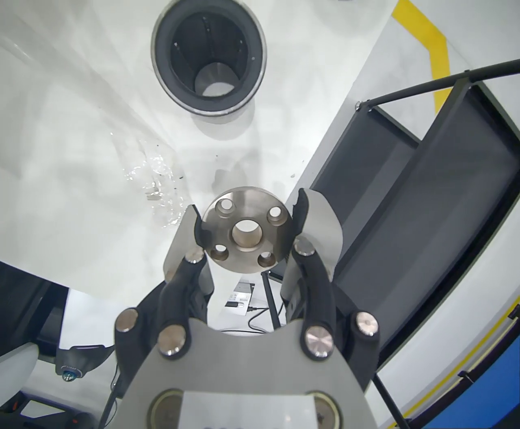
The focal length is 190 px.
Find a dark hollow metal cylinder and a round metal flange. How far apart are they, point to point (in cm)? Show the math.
Dark hollow metal cylinder: at (209, 56), depth: about 12.7 cm
Round metal flange: at (246, 235), depth: about 11.9 cm
Difference across the image: about 12.3 cm
Depth difference = 12.7 - 11.9 = 0.8 cm
Distance = sqrt(difference across the image^2 + depth difference^2) = sqrt(12.3^2 + 0.8^2) = 12.3 cm
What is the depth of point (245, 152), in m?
0.166
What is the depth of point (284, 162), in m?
0.171
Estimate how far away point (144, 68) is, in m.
0.137
